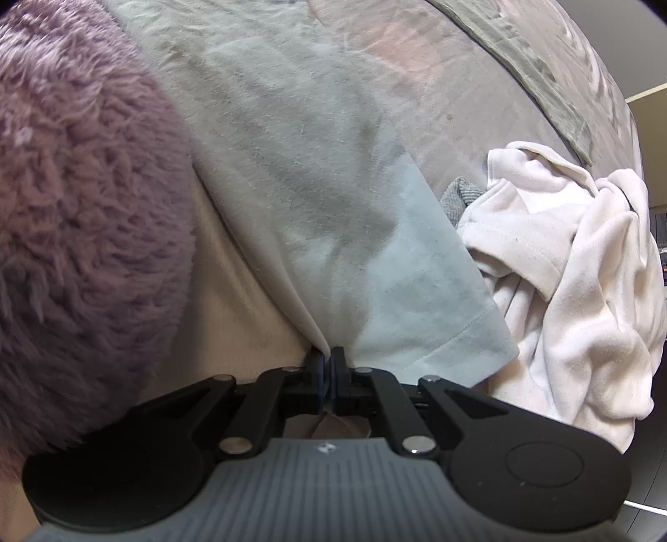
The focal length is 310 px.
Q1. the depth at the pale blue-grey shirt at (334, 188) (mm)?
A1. 161 mm.

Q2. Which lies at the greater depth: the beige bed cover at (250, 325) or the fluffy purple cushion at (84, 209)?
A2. The beige bed cover.

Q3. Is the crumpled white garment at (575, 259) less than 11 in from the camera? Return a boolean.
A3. True

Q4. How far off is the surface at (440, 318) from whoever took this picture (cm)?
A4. 14.9 cm.

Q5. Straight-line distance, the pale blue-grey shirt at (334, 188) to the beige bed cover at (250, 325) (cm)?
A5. 8.3 cm.

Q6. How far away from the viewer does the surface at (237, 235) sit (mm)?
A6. 146 mm.

